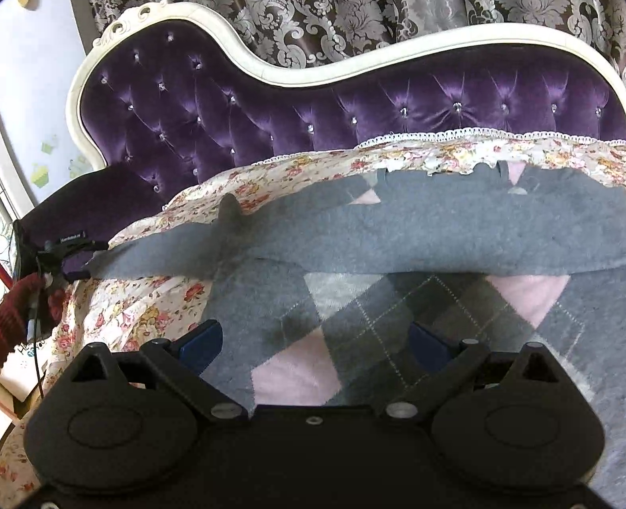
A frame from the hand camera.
The depth of the grey argyle sweater at (x=412, y=241) is 23.4 centimeters.
Comparing the floral cover at (x=144, y=308) and the purple tufted sofa at (x=312, y=109), the smaller distance from the camera belongs to the floral cover.
Relative to the camera, pixel (x=503, y=98) sits at a depth of 35.0 centimeters.
Between pixel (x=171, y=445) and pixel (x=302, y=360), the object deeper in the scene is pixel (x=302, y=360).
Taking depth into account, the grey argyle sweater at (x=412, y=241) and the purple tufted sofa at (x=312, y=109) are 39.4 centimeters apart.
The segment joining pixel (x=302, y=360) and the floral cover at (x=144, y=308) has a length of 21.1 centimeters.
